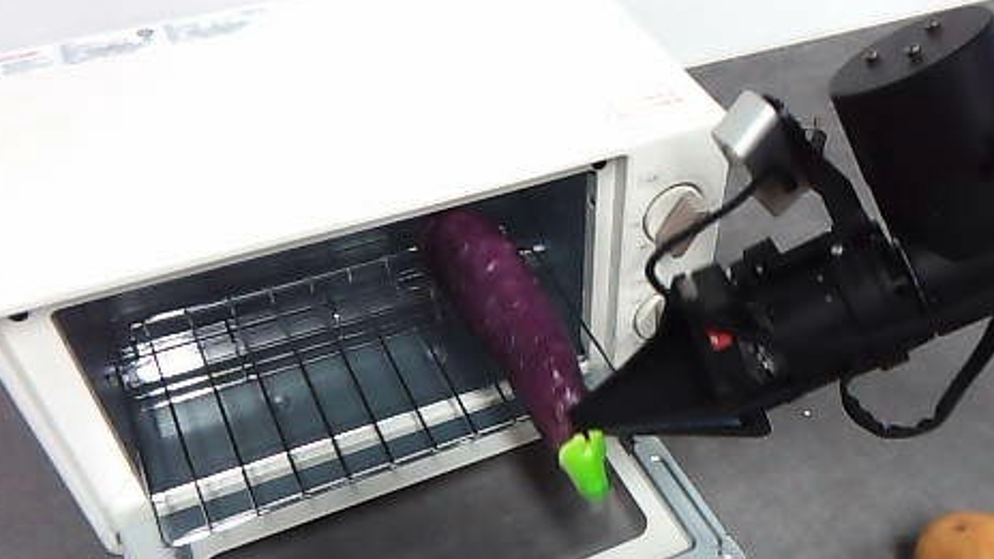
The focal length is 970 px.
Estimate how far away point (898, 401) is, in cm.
65.1
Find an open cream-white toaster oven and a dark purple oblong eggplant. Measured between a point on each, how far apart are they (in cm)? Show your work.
Open cream-white toaster oven: pixel (285, 125), depth ≈ 47.6 cm
Dark purple oblong eggplant: pixel (508, 315), depth ≈ 50.8 cm
Difference in the image plane ≈ 13.8 cm
Depth difference = 50.8 - 47.6 = 3.2 cm
Straight-line distance = √(difference in the image plane² + depth difference²) = √(13.8² + 3.2²) = 14.2 cm
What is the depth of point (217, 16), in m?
0.544
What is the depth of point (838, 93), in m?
0.360
